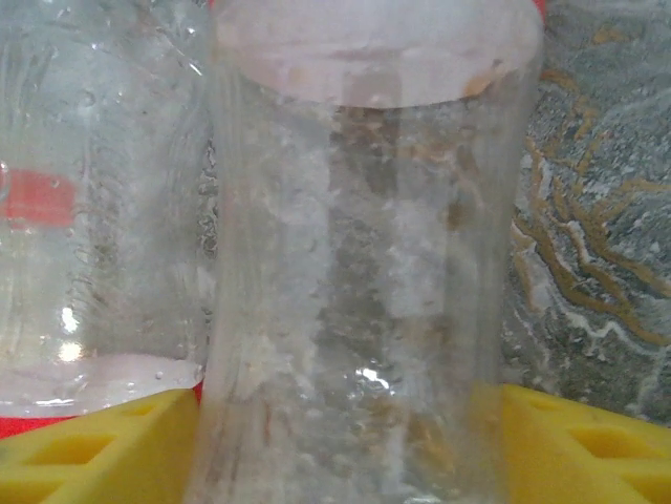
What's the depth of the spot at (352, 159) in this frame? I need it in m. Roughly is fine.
0.12 m
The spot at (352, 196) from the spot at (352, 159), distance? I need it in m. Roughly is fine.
0.01 m
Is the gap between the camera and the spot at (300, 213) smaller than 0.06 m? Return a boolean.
False
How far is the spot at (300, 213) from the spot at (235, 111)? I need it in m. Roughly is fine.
0.05 m
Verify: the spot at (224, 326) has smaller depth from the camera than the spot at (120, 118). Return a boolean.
True
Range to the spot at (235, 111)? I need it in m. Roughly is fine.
0.15 m
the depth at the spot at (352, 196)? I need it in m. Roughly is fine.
0.12 m
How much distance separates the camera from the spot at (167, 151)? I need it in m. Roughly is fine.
0.16 m
